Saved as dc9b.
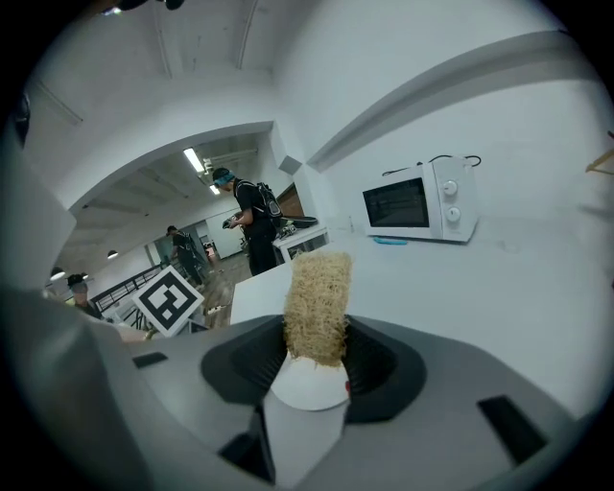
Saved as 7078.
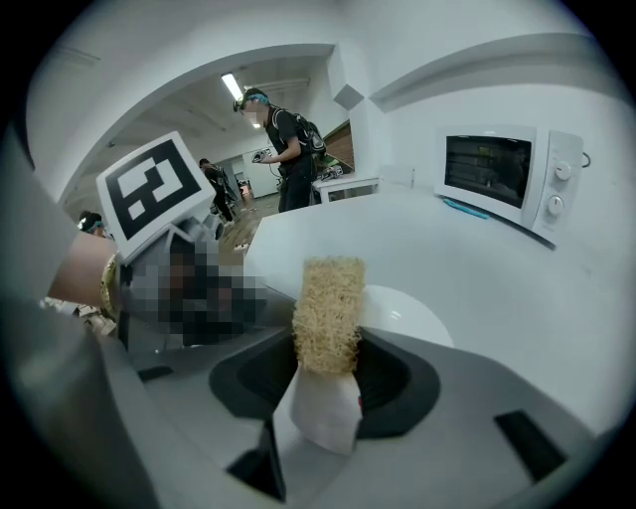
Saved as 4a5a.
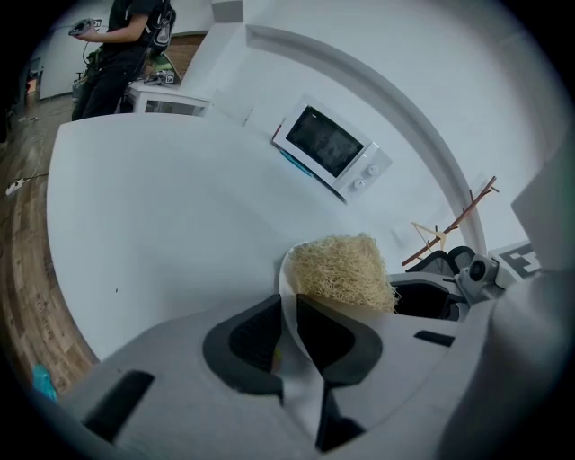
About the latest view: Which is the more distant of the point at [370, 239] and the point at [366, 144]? point at [366, 144]
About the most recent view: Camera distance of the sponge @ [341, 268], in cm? 9.2
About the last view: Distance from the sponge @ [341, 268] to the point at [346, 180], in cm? 49.2
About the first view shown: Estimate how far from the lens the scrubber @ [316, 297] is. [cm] 9.4
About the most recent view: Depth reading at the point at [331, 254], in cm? 9.5
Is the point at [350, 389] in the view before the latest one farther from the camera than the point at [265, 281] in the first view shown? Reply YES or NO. NO
